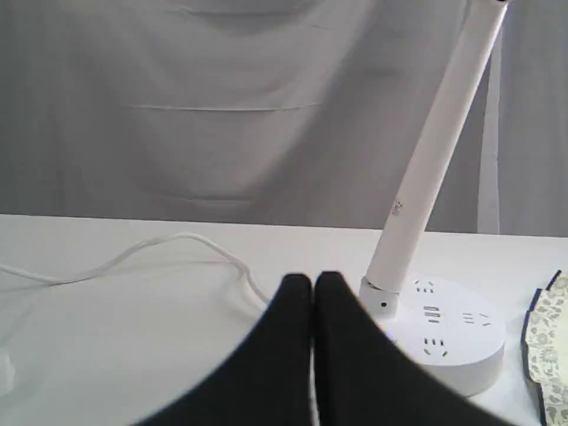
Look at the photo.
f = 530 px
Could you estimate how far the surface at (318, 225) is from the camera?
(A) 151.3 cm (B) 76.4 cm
(A) 151.3 cm

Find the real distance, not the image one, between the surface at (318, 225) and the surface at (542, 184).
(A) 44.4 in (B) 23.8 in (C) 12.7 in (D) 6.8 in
(B) 23.8 in

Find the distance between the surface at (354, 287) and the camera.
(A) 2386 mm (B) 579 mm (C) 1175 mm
(B) 579 mm

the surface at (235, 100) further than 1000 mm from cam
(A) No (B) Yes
(B) Yes

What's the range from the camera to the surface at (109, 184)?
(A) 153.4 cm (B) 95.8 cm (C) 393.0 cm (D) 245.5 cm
(A) 153.4 cm

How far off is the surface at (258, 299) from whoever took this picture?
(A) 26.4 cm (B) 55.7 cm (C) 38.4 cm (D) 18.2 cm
(B) 55.7 cm

